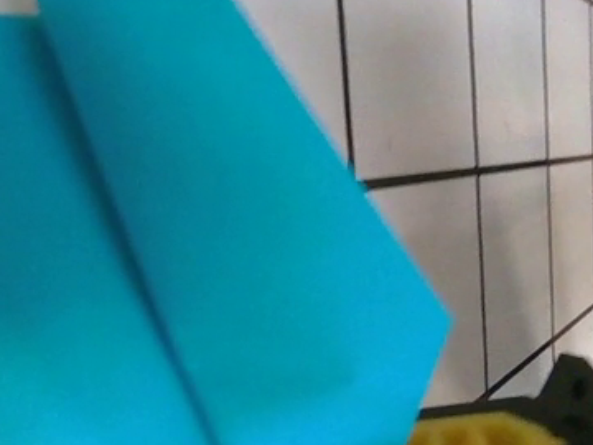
Question: In this image, which is closer: pixel column 63, row 20 or pixel column 468, row 175?
Answer: pixel column 63, row 20

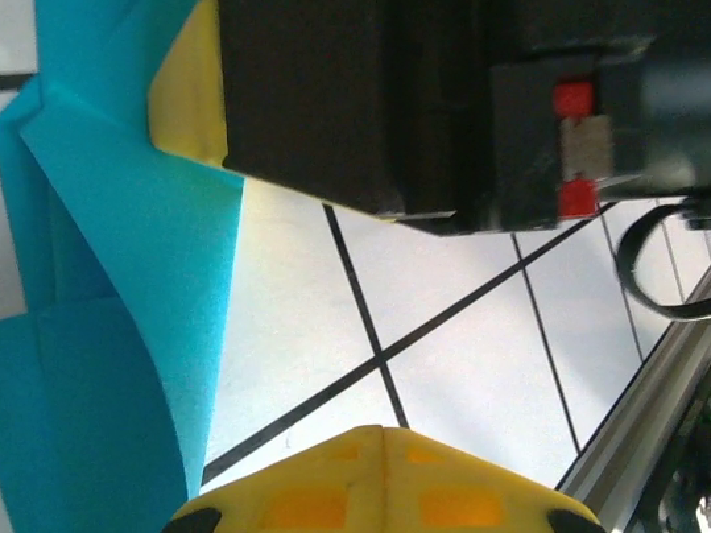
Question: In this image, which is closer: pixel column 429, row 528 or pixel column 98, row 288?
Answer: pixel column 429, row 528

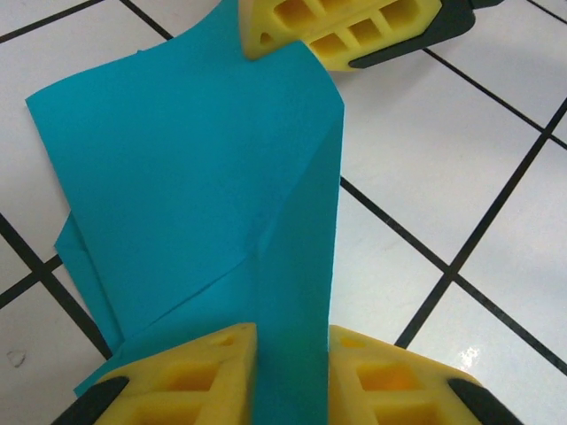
Question: In this image, which is closer: pixel column 34, row 204 or pixel column 217, row 367?
Answer: pixel column 217, row 367

